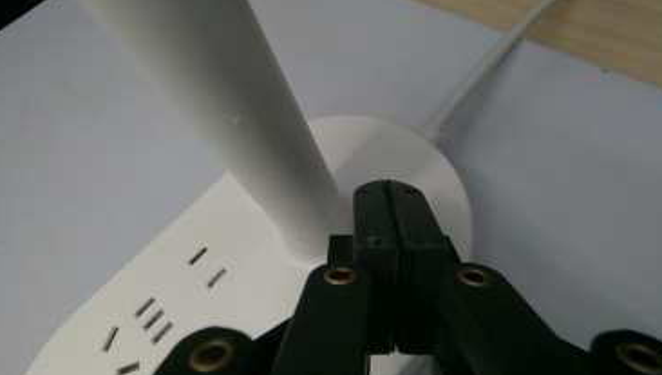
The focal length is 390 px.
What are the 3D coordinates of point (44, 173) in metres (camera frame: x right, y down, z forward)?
(-0.170, -0.009, 0.238)

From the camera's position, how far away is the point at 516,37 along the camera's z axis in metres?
0.190

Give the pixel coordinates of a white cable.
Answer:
(494, 58)

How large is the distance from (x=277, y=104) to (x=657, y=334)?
136mm

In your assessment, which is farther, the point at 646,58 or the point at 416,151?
the point at 646,58

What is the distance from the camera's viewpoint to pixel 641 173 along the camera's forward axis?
0.146 meters

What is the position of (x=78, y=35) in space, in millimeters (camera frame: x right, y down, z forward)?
(-197, -119, 311)

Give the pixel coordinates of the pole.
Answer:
[198, 75]

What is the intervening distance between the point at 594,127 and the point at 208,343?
17.1 centimetres

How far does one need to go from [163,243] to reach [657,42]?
9.89 inches

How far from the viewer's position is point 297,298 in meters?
0.124

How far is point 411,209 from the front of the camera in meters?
0.088

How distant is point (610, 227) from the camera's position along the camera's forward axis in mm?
139

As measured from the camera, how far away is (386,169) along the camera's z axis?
142 mm

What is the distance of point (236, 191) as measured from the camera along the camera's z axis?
0.154 m

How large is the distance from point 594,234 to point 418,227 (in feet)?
0.323

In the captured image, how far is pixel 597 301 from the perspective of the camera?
0.423 ft

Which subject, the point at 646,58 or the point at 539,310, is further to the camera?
the point at 646,58

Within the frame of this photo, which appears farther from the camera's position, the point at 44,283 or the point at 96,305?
the point at 44,283
